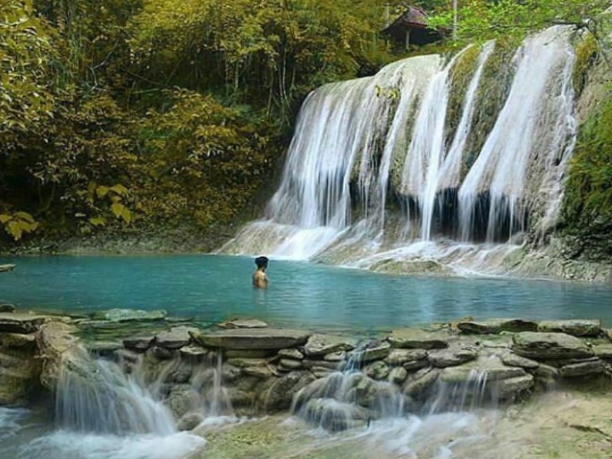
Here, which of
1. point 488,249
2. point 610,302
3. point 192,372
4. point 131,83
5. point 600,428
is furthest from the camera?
point 131,83

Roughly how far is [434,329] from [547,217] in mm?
5468

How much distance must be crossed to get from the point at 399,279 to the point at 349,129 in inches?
264

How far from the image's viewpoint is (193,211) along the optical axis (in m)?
16.8

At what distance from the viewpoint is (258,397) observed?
4.26 metres

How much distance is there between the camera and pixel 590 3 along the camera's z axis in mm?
9202

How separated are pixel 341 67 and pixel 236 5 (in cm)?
353

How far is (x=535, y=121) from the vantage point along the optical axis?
1084 centimetres

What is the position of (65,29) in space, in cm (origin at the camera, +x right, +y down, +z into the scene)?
(-660, -550, 1707)

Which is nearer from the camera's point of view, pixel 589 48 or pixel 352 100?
pixel 589 48

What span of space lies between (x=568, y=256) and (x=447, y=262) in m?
2.11

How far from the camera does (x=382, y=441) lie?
12.1ft

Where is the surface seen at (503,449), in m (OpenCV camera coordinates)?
(1.11, 1.24, 3.35)

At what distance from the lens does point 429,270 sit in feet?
33.1

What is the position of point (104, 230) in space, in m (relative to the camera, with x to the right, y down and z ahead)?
(-5.24, 0.02, 16.12)

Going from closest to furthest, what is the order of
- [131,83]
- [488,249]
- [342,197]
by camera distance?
[488,249] < [342,197] < [131,83]

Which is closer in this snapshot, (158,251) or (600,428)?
(600,428)

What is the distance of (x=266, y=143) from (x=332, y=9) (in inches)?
175

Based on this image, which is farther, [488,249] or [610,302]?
[488,249]

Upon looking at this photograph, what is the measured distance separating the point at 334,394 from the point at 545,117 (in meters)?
8.41

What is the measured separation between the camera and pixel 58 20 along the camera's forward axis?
1674cm

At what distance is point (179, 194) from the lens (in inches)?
664

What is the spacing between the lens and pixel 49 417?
14.7ft
